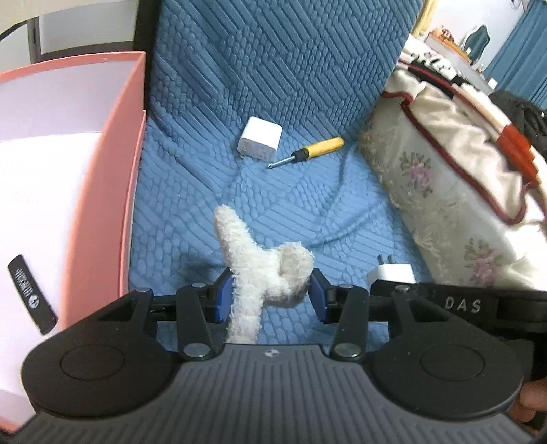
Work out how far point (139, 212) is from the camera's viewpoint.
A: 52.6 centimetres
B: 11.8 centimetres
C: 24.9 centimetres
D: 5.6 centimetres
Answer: C: 24.9 centimetres
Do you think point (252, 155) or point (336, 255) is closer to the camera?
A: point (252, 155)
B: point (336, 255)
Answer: B: point (336, 255)
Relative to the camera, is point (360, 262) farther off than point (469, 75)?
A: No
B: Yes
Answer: A: No
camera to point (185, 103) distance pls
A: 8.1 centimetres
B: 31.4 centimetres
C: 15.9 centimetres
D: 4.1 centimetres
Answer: B: 31.4 centimetres
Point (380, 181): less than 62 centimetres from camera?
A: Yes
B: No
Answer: A: Yes
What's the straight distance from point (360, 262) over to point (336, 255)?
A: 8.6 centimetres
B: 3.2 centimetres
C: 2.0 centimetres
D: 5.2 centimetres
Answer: B: 3.2 centimetres
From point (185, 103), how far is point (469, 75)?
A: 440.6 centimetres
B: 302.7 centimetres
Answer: B: 302.7 centimetres
